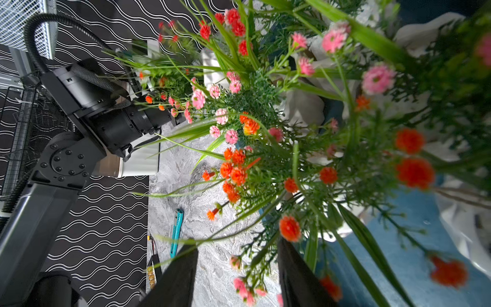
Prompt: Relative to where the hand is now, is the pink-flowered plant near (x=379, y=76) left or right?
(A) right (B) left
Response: A

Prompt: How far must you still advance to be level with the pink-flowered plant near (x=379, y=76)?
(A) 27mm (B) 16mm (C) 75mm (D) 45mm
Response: B

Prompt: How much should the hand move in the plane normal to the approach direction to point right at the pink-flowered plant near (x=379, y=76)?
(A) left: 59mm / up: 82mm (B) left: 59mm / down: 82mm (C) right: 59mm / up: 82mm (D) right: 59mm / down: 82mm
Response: C

